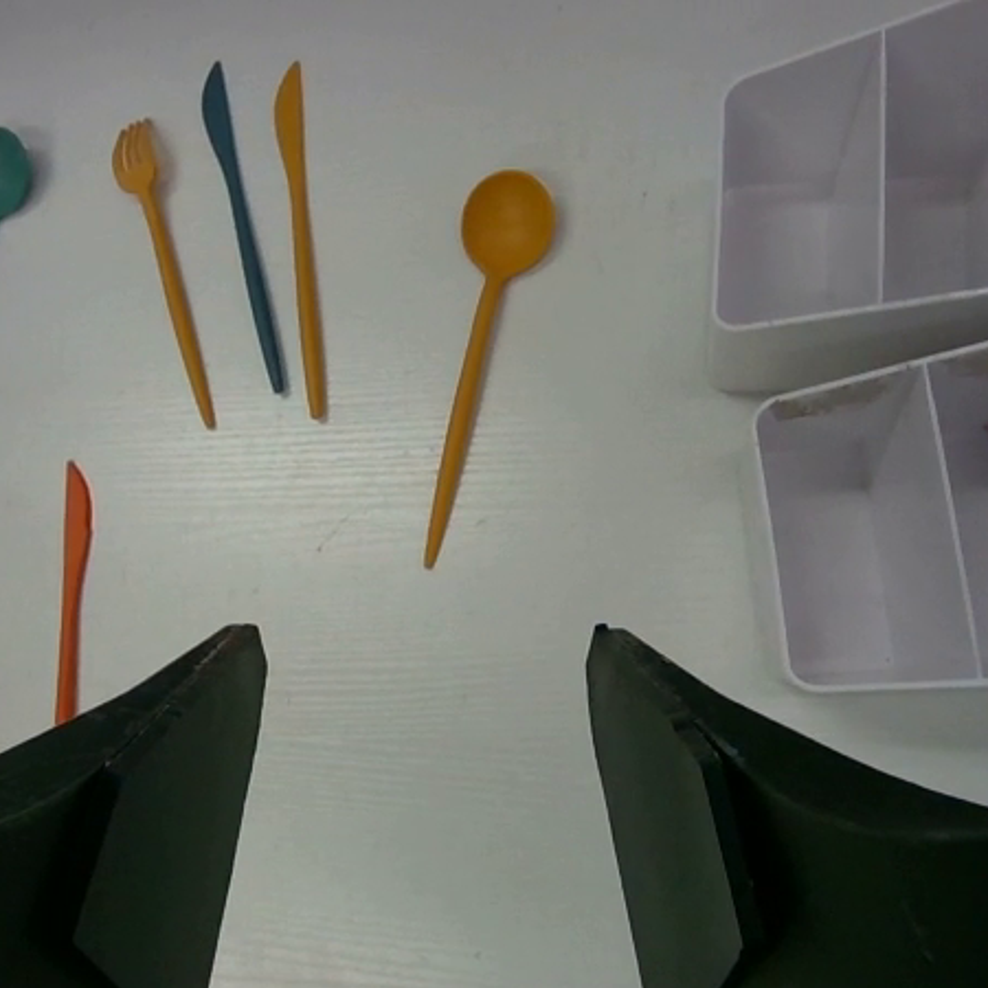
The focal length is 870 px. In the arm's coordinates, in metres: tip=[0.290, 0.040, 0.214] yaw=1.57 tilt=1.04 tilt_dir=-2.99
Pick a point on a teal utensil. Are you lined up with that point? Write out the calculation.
Teal utensil: at (1, 170)
Spot straight below the gripper: (563, 660)
Error right in the image ≈ -0.284 m
Error up in the image ≈ 0.256 m
Image right, in the arm's axes = (cos(yaw), sin(yaw)) = (cos(1.57), sin(1.57)) = (0.001, 1.000)
Image up, in the arm's axes = (-sin(yaw), cos(yaw)) = (-1.000, 0.001)
Move = error right × image right + error up × image up = -0.284 × (0.001, 1.000) + 0.256 × (-1.000, 0.001) = (-0.256, -0.284) m
Target = tip + move = (0.290, 0.040) + (-0.256, -0.284) = (0.034, -0.244) m
Length of the move = √((-0.256)² + (-0.284)²) = 0.382 m
Lined up (within 0.02 m)? 0.382 ≥ 0.02, so no
